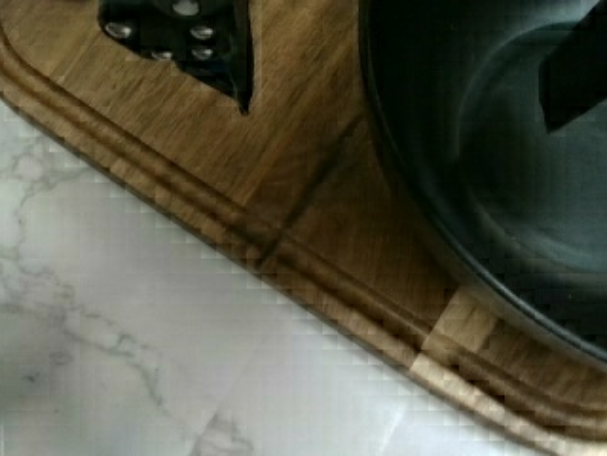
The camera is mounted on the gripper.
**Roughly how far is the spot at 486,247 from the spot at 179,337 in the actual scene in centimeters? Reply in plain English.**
Roughly 10.7 centimeters.

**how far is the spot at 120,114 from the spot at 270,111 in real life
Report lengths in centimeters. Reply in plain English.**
Approximately 5.4 centimeters.

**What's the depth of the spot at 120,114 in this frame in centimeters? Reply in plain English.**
20.7 centimeters from the camera.

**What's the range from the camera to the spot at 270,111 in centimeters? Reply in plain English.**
About 20.8 centimeters.

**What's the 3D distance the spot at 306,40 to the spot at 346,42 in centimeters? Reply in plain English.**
Roughly 1.5 centimeters.

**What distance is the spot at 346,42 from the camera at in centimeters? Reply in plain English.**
The spot at 346,42 sits about 21.6 centimeters away.

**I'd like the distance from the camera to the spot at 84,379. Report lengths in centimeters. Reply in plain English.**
Its depth is about 19.9 centimeters.

